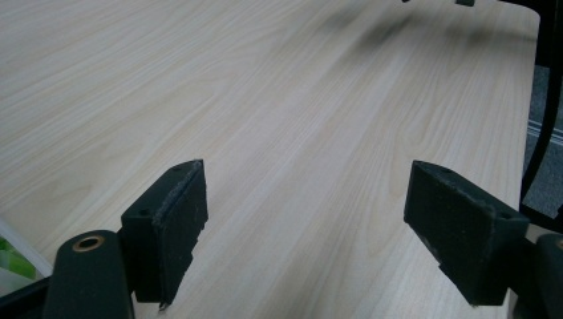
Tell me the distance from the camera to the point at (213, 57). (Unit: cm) around 27.6 cm
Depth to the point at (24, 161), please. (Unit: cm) around 19.7 cm
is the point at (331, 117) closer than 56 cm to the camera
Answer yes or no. yes
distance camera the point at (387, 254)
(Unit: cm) around 16.0 cm
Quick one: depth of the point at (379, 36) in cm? around 30.3 cm
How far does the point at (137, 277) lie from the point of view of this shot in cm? around 6.8 cm
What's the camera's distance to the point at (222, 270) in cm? around 15.4 cm
